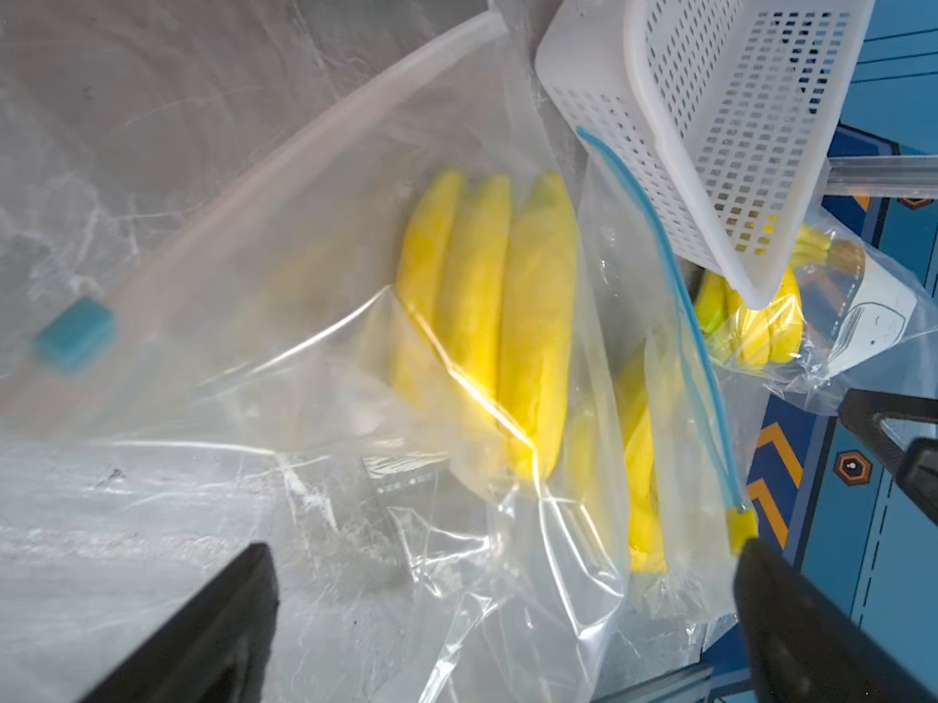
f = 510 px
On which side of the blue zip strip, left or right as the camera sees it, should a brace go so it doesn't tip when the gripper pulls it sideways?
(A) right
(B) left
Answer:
B
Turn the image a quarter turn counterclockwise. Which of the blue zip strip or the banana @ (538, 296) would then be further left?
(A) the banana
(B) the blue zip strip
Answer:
B
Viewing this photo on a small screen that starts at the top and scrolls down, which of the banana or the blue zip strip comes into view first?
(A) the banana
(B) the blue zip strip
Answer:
B
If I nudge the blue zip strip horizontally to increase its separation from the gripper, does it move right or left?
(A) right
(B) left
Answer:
A
